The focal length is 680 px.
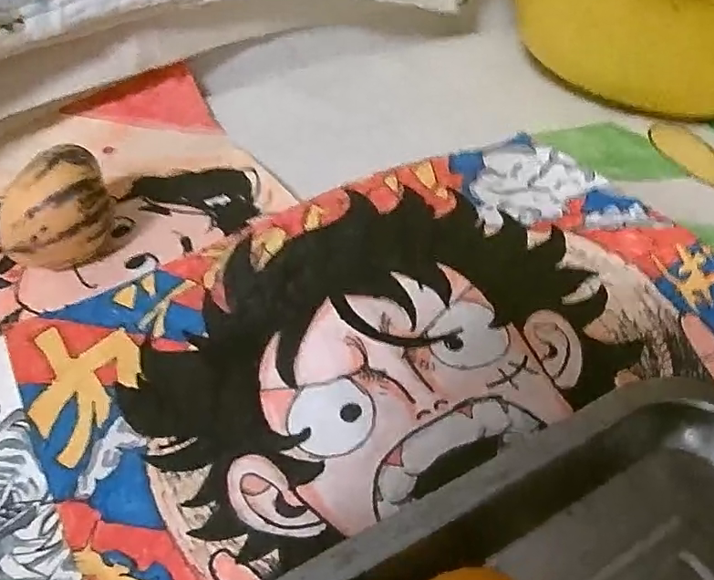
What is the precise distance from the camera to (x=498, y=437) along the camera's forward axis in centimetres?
20.6

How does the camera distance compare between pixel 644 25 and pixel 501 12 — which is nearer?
pixel 644 25

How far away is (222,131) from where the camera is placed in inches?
14.42

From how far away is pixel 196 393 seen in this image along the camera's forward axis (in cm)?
22.7

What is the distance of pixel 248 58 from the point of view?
401 millimetres

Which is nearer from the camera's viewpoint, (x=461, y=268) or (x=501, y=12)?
(x=461, y=268)

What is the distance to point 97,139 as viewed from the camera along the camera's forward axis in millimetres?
358

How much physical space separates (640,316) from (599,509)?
90 mm

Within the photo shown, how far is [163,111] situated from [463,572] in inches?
12.44

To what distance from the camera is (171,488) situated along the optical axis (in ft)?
0.65

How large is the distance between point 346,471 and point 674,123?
0.996ft

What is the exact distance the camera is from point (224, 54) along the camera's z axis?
1.288 feet

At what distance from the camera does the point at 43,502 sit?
19.5 cm

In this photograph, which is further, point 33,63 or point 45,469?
point 33,63

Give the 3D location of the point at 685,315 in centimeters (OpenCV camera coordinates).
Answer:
(12.5, 0.7, 23.8)

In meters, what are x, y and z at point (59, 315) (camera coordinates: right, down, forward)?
(-0.120, 0.005, 0.255)

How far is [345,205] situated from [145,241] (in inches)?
3.55
